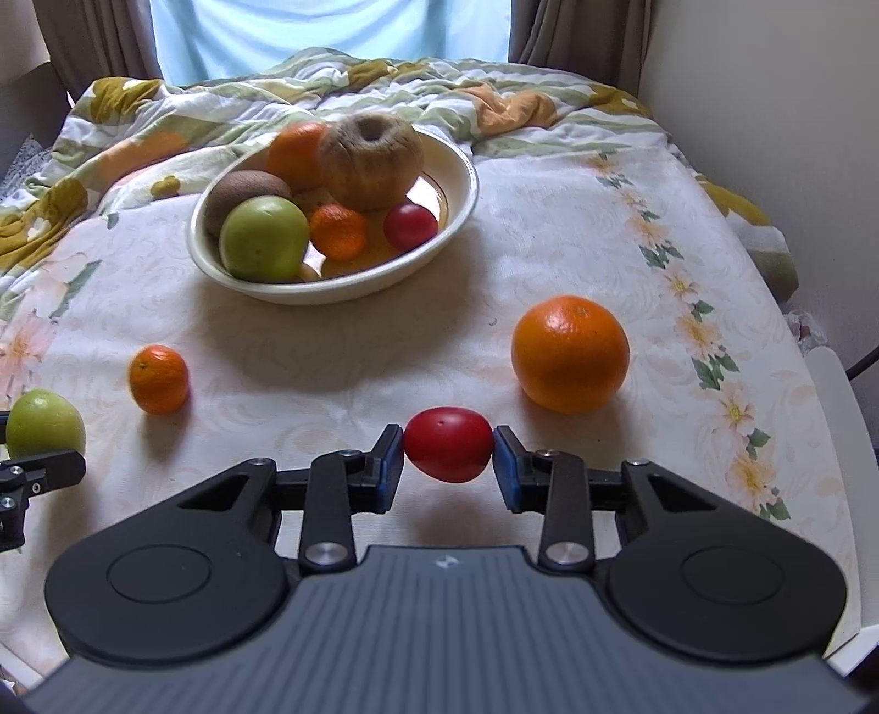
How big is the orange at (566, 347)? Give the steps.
Real span ≈ 5.5 cm
Edges: (545, 301), (596, 409)
Apparent span = √((596 − 545)² + (409 − 301)²) = 119 px
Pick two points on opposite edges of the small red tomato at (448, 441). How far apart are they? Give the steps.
Real span ≈ 2.5 cm
Edges: (448, 407), (448, 482)
Apparent span = 482 − 407 = 75 px
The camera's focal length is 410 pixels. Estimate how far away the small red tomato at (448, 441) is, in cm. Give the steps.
Depth = focal length × real span ÷ apparent span = 410 × 2.5 ÷ 75 = 13.7 cm
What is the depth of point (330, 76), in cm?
87.7
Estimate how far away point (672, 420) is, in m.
0.188
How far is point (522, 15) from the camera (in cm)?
99.8
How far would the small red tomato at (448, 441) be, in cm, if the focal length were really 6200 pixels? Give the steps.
Depth = focal length × real span ÷ apparent span = 6200 × 2.5 ÷ 75 = 206.7 cm
